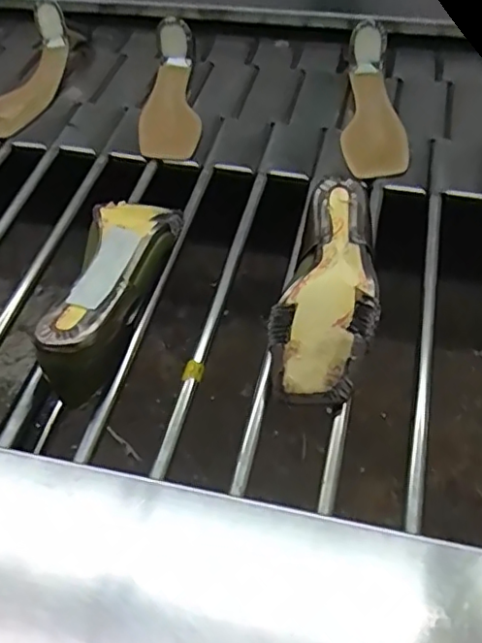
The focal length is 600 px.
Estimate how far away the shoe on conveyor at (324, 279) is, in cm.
53.2
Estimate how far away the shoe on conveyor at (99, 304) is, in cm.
54.6
